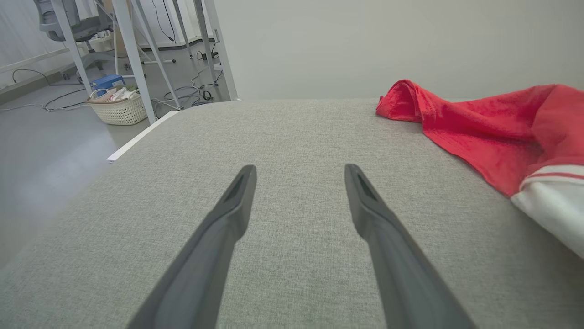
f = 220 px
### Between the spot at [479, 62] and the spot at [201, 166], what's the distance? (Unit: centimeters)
66.2 centimeters.

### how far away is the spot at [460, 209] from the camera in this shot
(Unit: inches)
7.8 inches.

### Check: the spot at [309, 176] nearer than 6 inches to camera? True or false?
False.

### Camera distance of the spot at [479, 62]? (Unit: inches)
20.4 inches.

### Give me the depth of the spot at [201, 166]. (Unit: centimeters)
28.6 centimeters.

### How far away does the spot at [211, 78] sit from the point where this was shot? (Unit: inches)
68.3 inches.

